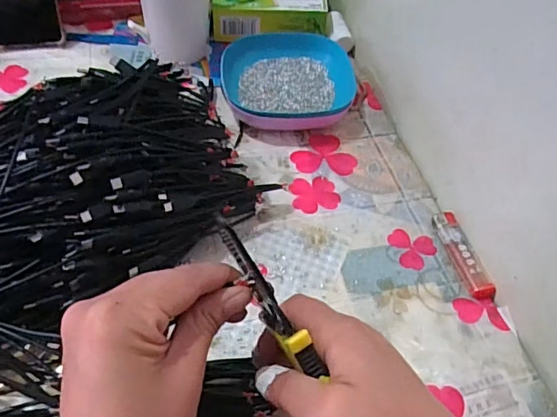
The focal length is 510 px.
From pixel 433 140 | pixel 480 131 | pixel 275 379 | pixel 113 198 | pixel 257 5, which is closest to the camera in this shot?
pixel 275 379

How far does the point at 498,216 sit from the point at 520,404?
0.461 ft

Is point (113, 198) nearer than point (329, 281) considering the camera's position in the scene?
Yes

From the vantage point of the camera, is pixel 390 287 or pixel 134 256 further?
pixel 390 287

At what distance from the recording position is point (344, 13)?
2.103ft

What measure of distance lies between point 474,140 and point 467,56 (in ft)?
0.232

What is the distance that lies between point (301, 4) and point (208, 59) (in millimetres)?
126

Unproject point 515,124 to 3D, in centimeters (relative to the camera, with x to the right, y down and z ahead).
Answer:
(17.3, -6.2, 37.6)

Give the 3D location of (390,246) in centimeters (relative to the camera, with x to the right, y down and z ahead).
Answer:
(9.9, 3.3, 45.5)

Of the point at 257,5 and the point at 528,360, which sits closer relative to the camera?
the point at 528,360

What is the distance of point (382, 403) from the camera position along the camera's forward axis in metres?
0.230

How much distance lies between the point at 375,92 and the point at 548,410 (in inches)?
14.21

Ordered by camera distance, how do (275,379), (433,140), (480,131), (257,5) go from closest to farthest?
(275,379) → (480,131) → (433,140) → (257,5)

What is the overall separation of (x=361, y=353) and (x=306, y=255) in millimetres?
194

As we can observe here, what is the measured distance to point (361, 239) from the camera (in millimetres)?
456

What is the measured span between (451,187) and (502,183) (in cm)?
7.3

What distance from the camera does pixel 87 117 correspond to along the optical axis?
1.232ft

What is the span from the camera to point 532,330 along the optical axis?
0.387 metres

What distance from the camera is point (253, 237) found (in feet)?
1.462

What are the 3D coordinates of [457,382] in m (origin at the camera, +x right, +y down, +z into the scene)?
(0.132, 0.128, 0.378)

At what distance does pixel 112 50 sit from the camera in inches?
23.46

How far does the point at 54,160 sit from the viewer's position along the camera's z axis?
1.220ft

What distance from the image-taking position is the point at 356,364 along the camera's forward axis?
9.65 inches
